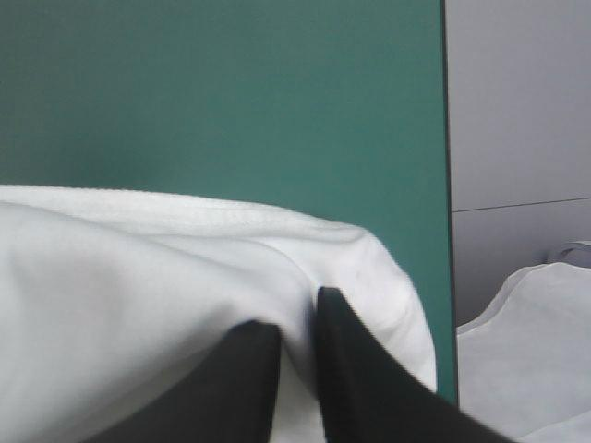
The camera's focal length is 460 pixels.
[INFO] sensor-to-point (275, 321) distance: 10.0 cm
[INFO] distance from camera to point (136, 17): 15.5 cm
[INFO] distance from camera to point (134, 81): 15.5 cm
